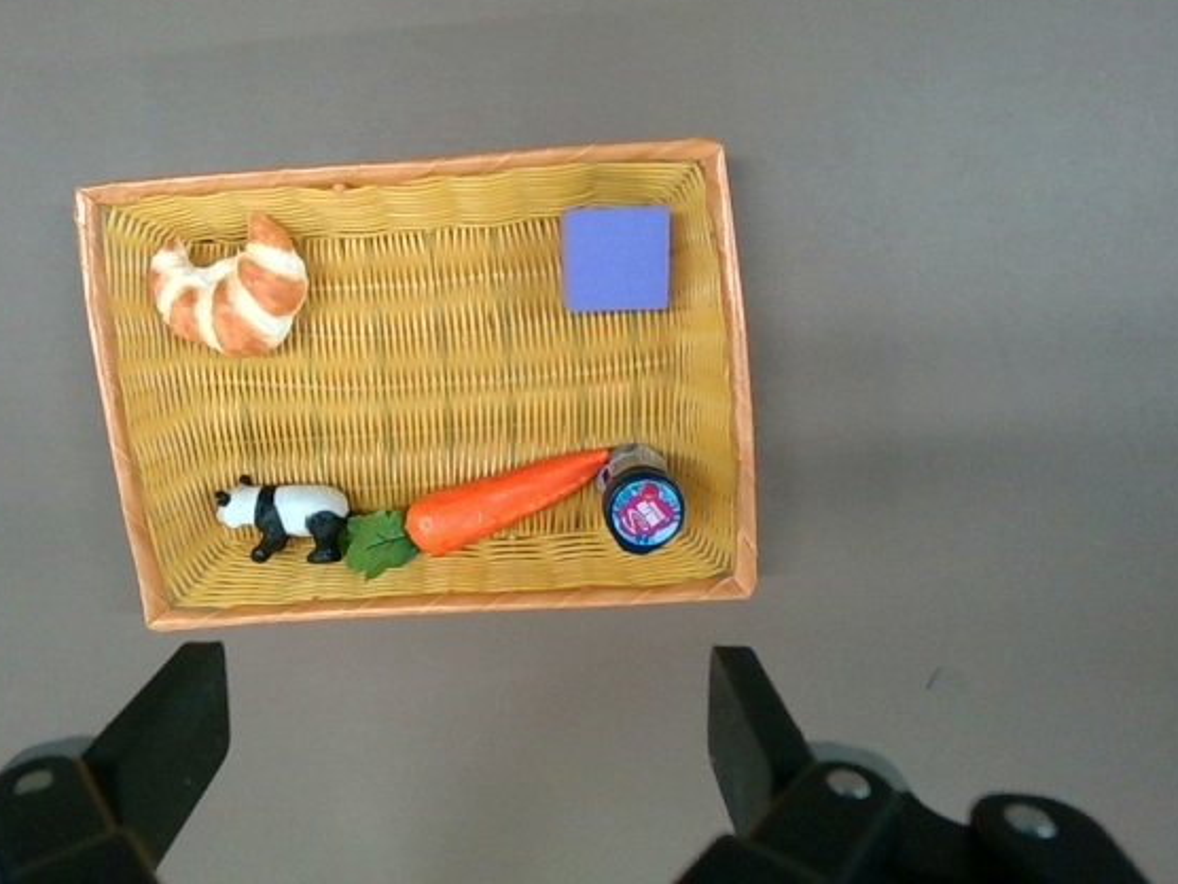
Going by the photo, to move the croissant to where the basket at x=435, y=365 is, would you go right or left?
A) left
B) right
B)
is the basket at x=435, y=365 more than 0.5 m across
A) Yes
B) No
B)
